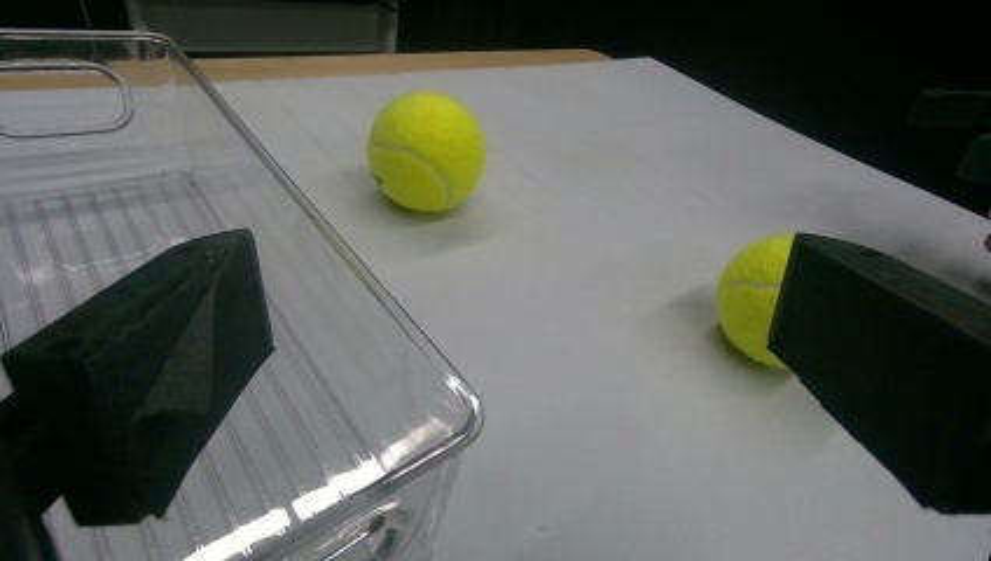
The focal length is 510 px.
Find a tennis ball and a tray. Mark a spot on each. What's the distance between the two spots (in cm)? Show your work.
Tennis ball: at (424, 139), depth ≈ 26.4 cm
Tray: at (139, 171), depth ≈ 26.8 cm
Offset across the image ≈ 15.4 cm
Depth offset = 26.8 - 26.4 = 0.4 cm
Distance = sqrt(offset across the image^2 + depth offset^2) = sqrt(15.4^2 + 0.4^2) = 15.4 cm
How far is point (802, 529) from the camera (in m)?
0.194
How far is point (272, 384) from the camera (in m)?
0.194
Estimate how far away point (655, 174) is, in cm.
42.1
